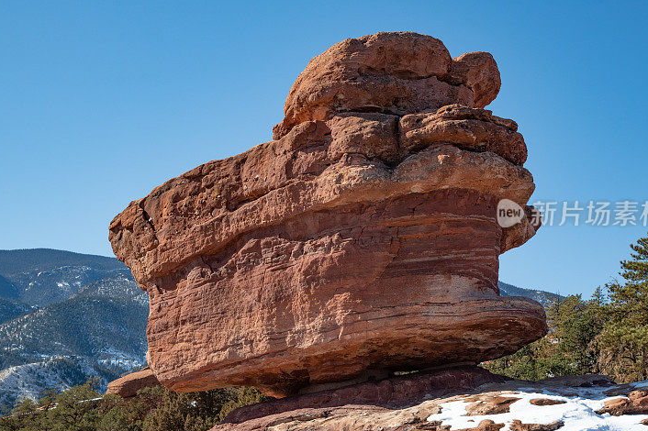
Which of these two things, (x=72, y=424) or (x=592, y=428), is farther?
(x=72, y=424)

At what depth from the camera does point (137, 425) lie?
35.2 m

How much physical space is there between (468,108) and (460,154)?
1.51m

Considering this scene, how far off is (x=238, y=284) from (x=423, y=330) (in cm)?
558

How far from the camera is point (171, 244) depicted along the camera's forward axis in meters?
18.4

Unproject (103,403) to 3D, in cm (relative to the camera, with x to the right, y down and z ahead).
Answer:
(-1387, 1179, 3618)

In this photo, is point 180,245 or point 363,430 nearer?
point 363,430

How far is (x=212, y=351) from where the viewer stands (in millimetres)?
16680

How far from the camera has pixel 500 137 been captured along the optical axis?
15.8 m

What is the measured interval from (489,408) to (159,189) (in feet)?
40.7

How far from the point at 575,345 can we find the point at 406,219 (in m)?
29.8

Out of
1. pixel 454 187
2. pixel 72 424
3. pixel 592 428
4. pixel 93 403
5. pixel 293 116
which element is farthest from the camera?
pixel 93 403

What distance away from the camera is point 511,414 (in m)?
12.2

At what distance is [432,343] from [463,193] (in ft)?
13.5

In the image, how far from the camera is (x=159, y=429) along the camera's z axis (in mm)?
29074

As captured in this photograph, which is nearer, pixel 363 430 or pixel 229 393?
pixel 363 430

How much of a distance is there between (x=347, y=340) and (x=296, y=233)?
336 centimetres

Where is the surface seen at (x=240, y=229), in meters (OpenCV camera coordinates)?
(-2.49, 0.42, 16.98)

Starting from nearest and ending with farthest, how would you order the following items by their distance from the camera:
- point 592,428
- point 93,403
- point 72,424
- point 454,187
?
point 592,428, point 454,187, point 72,424, point 93,403

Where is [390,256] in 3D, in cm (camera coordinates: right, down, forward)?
(176, 108, 1508)

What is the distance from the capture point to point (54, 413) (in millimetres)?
30685

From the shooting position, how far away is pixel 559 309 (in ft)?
180

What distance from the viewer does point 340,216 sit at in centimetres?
1562
